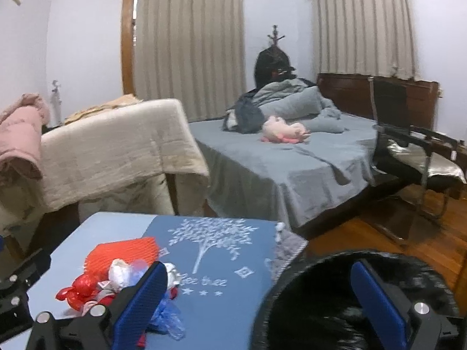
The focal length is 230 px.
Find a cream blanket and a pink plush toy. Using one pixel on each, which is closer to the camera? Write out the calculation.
Cream blanket: pixel (100, 154), depth ≈ 64.2 cm
Pink plush toy: pixel (276, 131), depth ≈ 136.2 cm
Depths: 64.2 < 136.2
Closer to the camera: cream blanket
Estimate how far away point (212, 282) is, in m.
0.385
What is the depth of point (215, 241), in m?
0.492
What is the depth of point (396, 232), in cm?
124.3
